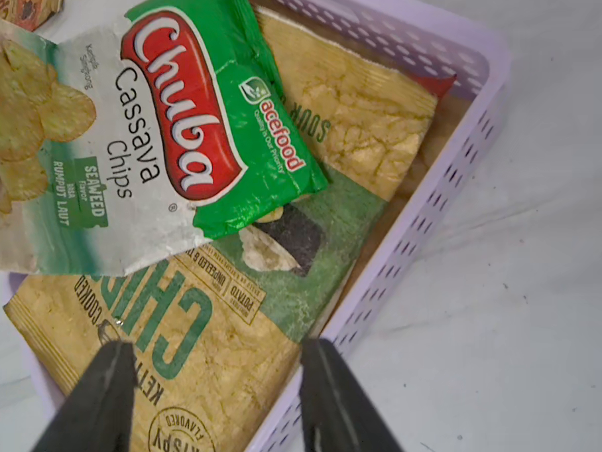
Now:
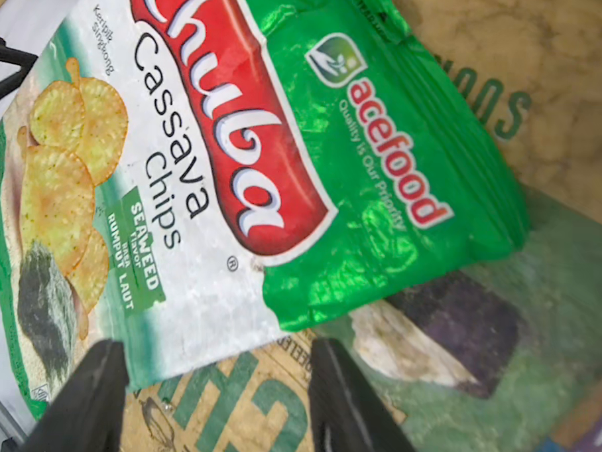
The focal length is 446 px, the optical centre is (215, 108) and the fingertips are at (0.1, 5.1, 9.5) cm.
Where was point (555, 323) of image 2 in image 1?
[334, 231]
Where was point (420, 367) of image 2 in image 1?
[274, 262]
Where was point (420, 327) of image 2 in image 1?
[277, 240]
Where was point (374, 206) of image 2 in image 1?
[269, 162]
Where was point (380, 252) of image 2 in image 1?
[268, 187]
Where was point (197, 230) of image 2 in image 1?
[147, 190]
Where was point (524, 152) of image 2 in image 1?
[326, 148]
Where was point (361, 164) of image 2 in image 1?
[263, 142]
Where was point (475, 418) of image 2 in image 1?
[298, 288]
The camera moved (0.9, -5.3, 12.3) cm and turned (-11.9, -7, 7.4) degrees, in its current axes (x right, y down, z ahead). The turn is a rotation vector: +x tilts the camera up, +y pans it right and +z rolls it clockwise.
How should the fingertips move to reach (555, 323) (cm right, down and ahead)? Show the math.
Same point in image 1: (334, 231)
Lens distortion: small
Corrected for the turn = (334, 231) rotated by (11.9, 7, -7.4) degrees = (399, 119)
Parallax in y = 119 − 323 = -204 px
Pixels from centre = 119 − 108 = 11 px
Depth = (focal length × move down − pixels from centre × move ahead) / parallax = (446 × (-5.3) − 11 × 12.3) / (-204) = (-2363.8 − 135.3) / (-204) = -2499.1 / (-204) = 12.3 cm
Right of the camera ≈ 9.4 cm
Down from the camera ≈ 5.5 cm
From the fingertips = (right, down, depth) − fingertips = (9.4, 5.5, 12.3) − (0.1, 5.1, 9.5) = (9.3, 0.4, 2.8) cm
Is that point where the fingertips would close? no
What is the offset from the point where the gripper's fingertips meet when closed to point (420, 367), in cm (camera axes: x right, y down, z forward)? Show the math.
Same point in image 1: (274, 262)
Lens distortion: small
Corrected for the turn = (274, 262) rotated by (11.9, 7, -7.4) degrees = (340, 155)
Parallax in y = 155 − 367 = -212 px
Pixels from centre = 155 − 108 = 47 px
Depth = (focal length × move down − pixels from centre × move ahead) / parallax = (446 × (-5.3) − 47 × 12.3) / (-212) = (-2363.8 − 578.1) / (-212) = -2941.9 / (-212) = 13.9 cm
Right of the camera ≈ 6.4 cm
Down from the camera ≈ 7.5 cm
From the fingertips = (right, down, depth) − fingertips = (6.4, 7.5, 13.9) − (0.1, 5.1, 9.5) = (6.3, 2.4, 4.4) cm
Is that point where the fingertips would close? no
